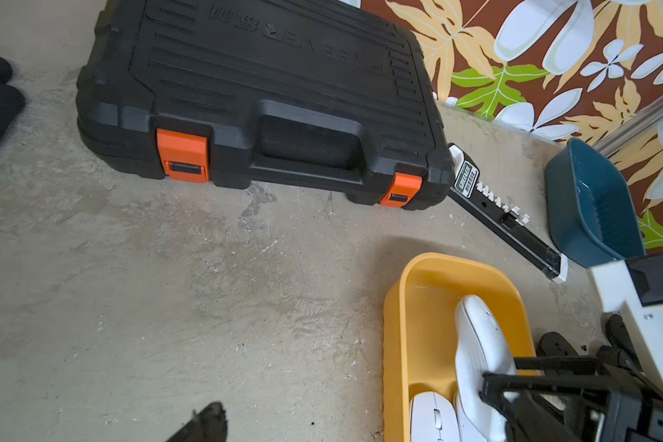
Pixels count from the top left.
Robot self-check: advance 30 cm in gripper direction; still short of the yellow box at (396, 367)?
no
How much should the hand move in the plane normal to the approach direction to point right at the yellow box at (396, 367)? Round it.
The sideways and vertical offset from the gripper's axis to the yellow box at (396, 367) is 2 cm to the right and 12 cm down.
